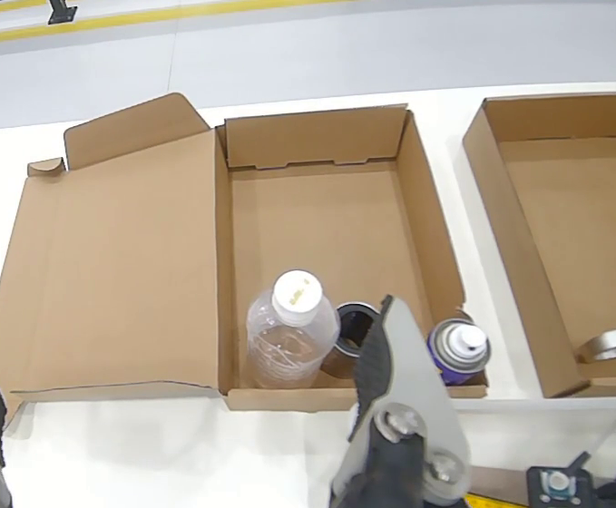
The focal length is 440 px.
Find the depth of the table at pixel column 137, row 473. about 37.1 cm
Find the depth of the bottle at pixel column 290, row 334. about 30.3 cm
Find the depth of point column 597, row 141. about 62.2 cm
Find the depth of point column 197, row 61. about 192.6 cm
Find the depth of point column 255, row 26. about 206.9 cm
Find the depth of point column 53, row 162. about 51.6 cm
